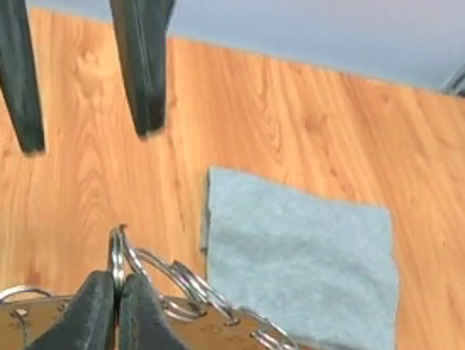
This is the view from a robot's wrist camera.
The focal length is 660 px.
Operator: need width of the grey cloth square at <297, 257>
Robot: The grey cloth square at <297, 257>: about 18.4 cm.
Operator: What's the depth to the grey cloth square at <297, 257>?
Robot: Maybe 58.5 cm.
